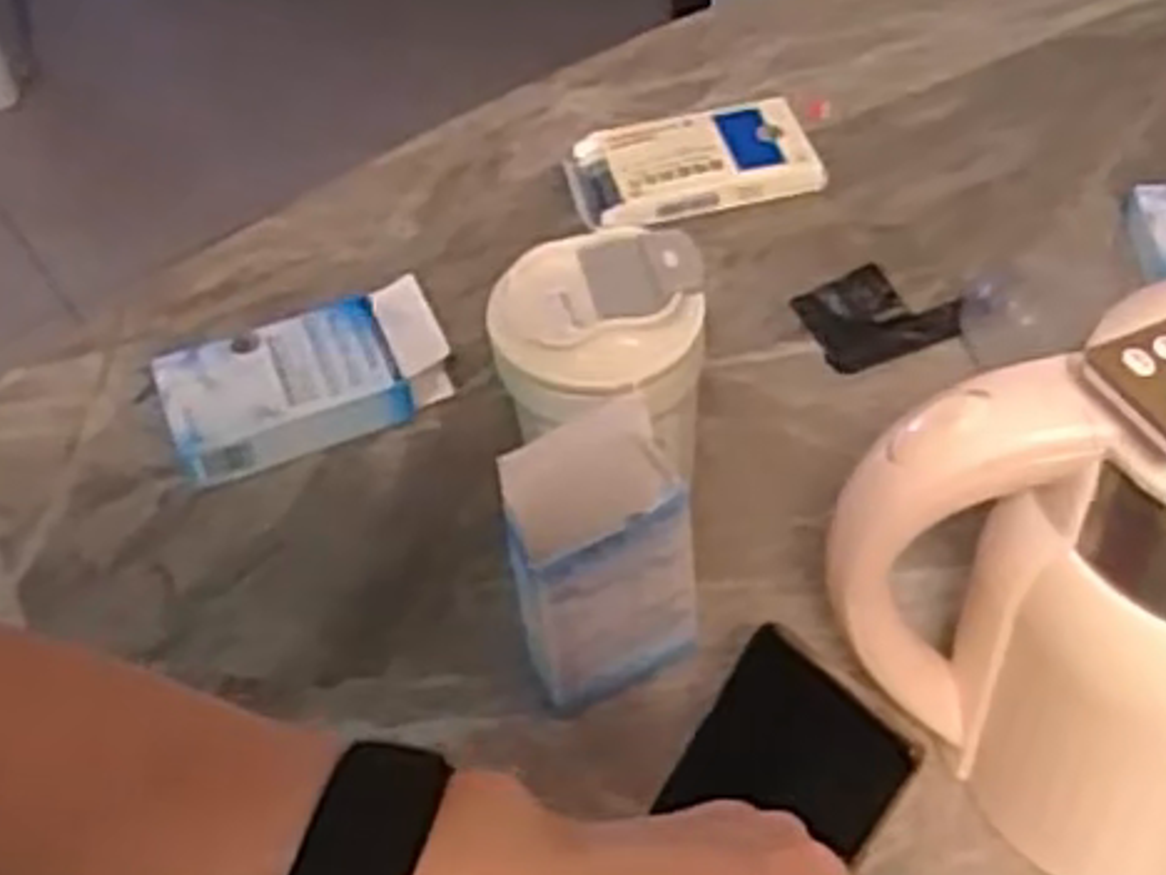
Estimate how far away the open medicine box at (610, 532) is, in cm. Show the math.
Edge pixels: (577, 415), (632, 685)
Actual span ≈ 11.5 cm
Span in pixels = √((632 - 577)² + (685 - 415)²) = 276 px
Focal length ≈ 1510 px
Depth = focal length × actual span / span in pixels = 1510 × 11.5 / 276 = 62.9 cm
